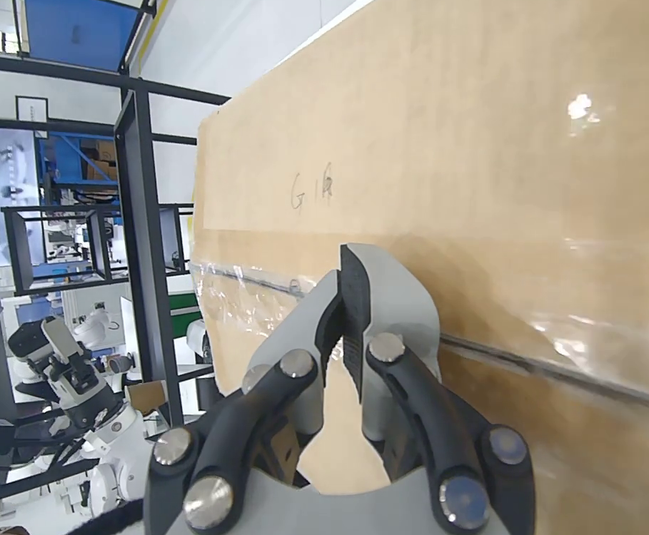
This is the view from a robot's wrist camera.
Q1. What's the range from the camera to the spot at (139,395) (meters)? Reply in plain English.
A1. The depth of the spot at (139,395) is 0.804 meters.

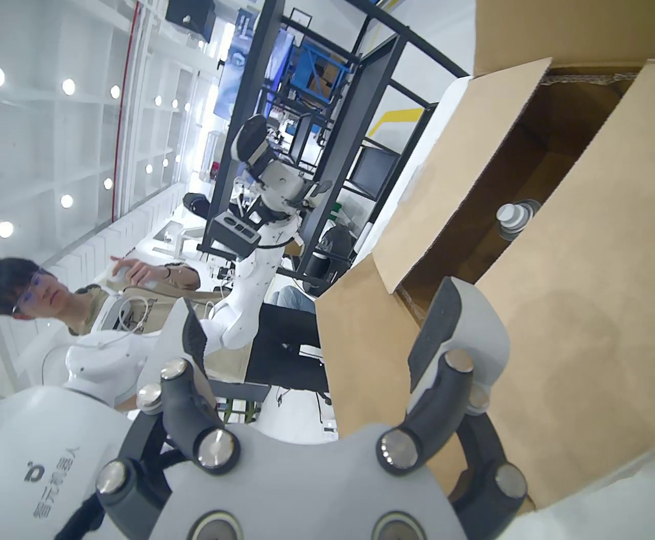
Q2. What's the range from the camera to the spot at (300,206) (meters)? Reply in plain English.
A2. The depth of the spot at (300,206) is 0.358 meters.

